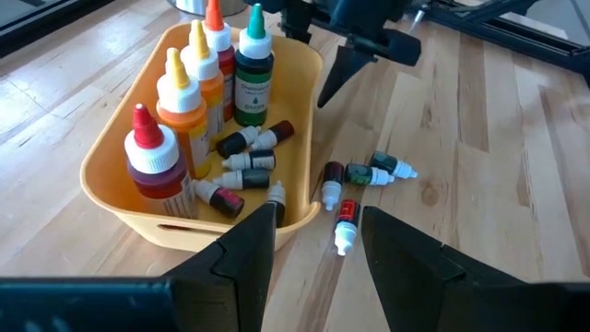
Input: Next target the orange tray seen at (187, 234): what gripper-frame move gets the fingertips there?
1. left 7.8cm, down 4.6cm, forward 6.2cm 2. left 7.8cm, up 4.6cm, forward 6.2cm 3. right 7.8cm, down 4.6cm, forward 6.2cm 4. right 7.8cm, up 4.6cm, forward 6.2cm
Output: 1
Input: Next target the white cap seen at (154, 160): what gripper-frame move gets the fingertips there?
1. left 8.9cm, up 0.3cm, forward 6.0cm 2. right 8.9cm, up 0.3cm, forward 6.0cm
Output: 1
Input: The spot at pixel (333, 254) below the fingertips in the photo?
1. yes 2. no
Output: 1
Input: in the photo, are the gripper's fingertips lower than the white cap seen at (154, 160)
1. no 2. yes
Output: 2
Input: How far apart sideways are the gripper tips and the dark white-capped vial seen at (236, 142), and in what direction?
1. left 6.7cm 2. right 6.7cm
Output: 1
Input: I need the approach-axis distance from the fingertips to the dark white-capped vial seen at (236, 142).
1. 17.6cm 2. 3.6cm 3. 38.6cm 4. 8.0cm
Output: 1
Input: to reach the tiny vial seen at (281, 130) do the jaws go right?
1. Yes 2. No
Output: 2
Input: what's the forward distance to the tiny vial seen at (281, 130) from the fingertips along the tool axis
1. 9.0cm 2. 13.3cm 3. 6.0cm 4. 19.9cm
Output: 4
